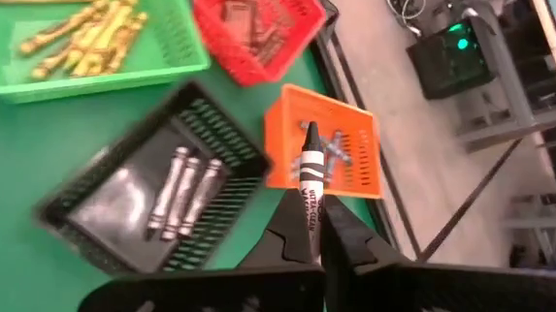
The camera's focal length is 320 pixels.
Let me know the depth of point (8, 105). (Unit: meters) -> 0.234m
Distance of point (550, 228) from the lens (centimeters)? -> 279.6cm
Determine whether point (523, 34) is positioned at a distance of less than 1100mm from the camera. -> Nope
